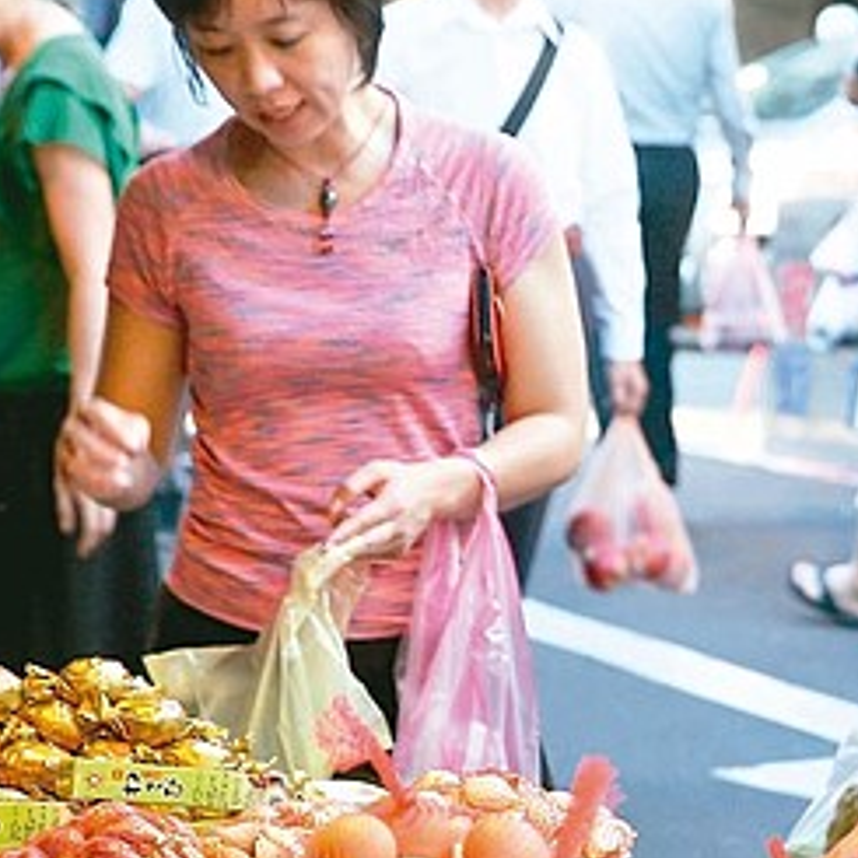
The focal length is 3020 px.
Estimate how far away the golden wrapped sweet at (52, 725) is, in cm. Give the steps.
Edge pixels: (22, 716), (75, 716)
True span ≈ 5.2 cm
Span in pixels = 75 - 22 = 53 px
Distance = focal length · true span / span in pixels = 3020 · 5.2 / 53 = 296.3 cm
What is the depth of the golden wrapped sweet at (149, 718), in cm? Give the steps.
Edge pixels: (116, 721), (192, 721)
True span ≈ 7.4 cm
Span in pixels = 192 - 116 = 76 px
Distance = focal length · true span / span in pixels = 3020 · 7.4 / 76 = 294.1 cm
